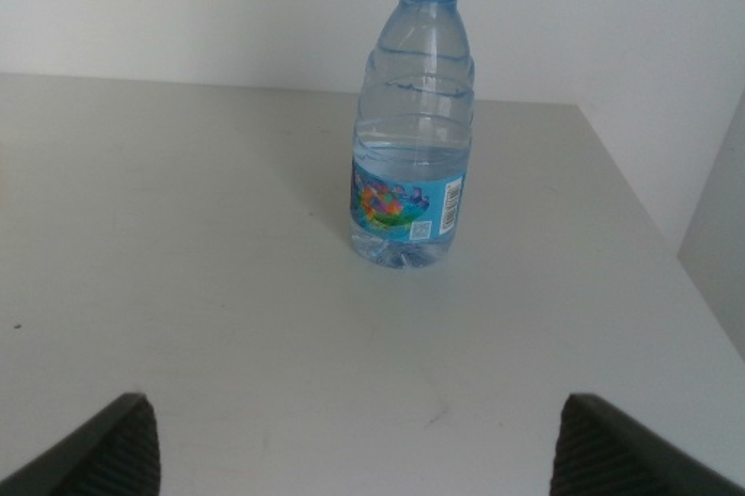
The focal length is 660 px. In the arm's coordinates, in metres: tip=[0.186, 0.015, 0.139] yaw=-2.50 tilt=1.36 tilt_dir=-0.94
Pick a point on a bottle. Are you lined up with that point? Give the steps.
Bottle: pixel (411, 147)
Going straight down, the gripper lands: below the image
Gap right in the image: about 0.038 m
Gap up in the image: about 0.241 m
Image right, in the arm's axes = (cos(yaw), sin(yaw)) = (cos(-2.50), sin(-2.50)) = (-0.801, -0.598)
Image up, in the arm's axes = (-sin(yaw), cos(yaw)) = (0.598, -0.801)
Move = gap right * image right + gap up * image up = 0.038 * (-0.801, -0.598) + 0.241 * (0.598, -0.801) = (0.114, -0.216) m
Goal = tip + move = (0.186, 0.015) + (0.114, -0.216) = (0.300, -0.201) m
Distance to move = sqrt(0.114^2 + (-0.216)^2) = 0.244 m
Lined up (within 0.02 m)? 0.244 >= 0.02, so no
